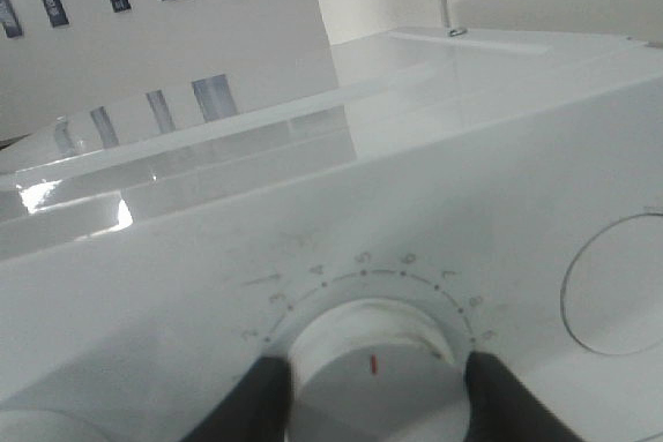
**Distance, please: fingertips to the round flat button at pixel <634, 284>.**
2.6in

